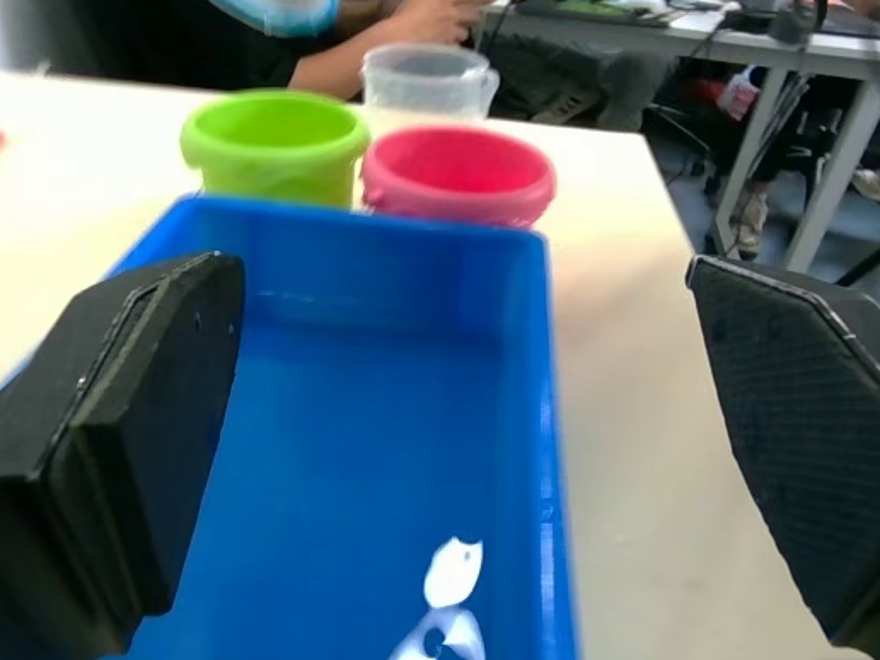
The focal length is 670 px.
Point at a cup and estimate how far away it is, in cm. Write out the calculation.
Position in the image: (307, 162)
Edges: (181, 134), (361, 154)
Size in pixels = √((361 - 181)² + (154 - 134)²) = 181 px
True size ≈ 10.6 cm
Distance = focal length × true size / size in pixels = 670 × 10.6 / 181 = 39.2 cm
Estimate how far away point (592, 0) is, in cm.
116.6
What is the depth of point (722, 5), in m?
1.20
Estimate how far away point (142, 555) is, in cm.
6.6
